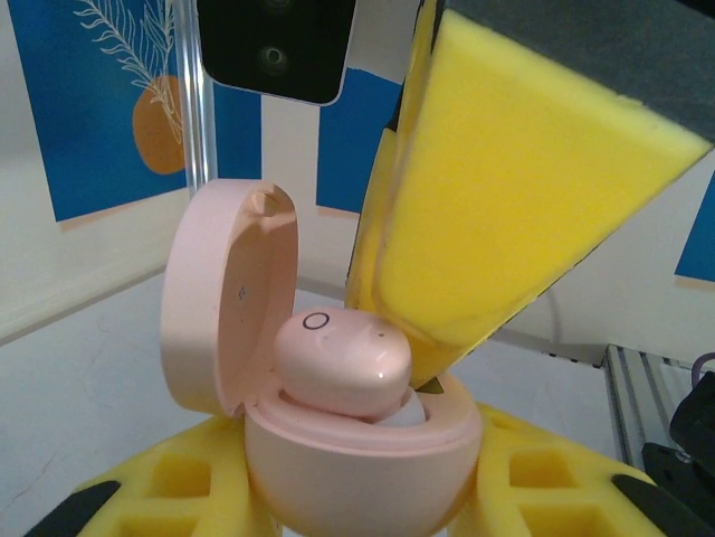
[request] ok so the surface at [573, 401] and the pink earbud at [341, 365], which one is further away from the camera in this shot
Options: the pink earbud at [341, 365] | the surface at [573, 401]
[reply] the surface at [573, 401]
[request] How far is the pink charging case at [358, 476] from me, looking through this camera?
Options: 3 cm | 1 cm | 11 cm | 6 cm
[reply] 6 cm
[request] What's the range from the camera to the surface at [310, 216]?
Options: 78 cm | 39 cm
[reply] 78 cm
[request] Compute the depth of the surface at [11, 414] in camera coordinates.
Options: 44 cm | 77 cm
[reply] 44 cm
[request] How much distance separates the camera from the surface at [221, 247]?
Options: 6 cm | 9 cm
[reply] 6 cm
